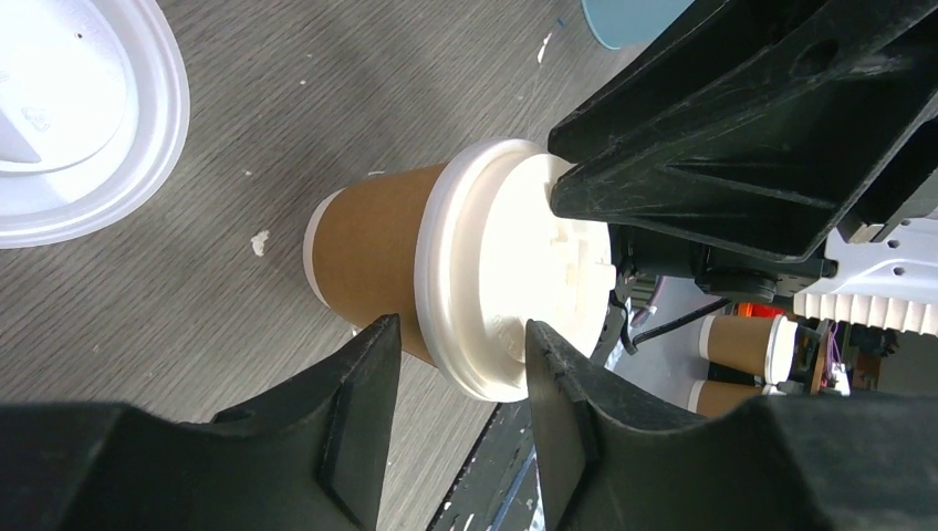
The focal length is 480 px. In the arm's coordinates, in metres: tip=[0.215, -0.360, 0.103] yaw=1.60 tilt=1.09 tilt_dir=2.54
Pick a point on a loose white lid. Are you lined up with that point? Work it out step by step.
Loose white lid: pixel (68, 111)
Spot straight below the gripper: (460, 325)
Gap right in the picture ~ -0.081 m
Gap up in the picture ~ 0.064 m
Picture right, in the arm's axes = (cos(yaw), sin(yaw)) = (cos(1.60), sin(1.60)) = (-0.029, 1.000)
Picture up, in the arm's axes = (-sin(yaw), cos(yaw)) = (-1.000, -0.029)
Move = gap right * picture right + gap up * picture up = -0.081 * (-0.029, 1.000) + 0.064 * (-1.000, -0.029) = (-0.062, -0.083) m
Goal = tip + move = (0.215, -0.360) + (-0.062, -0.083) = (0.153, -0.443) m
Distance to move = sqrt((-0.062)**2 + (-0.083)**2) = 0.104 m
Lined up (within 0.02 m)? 0.104 >= 0.02, so no
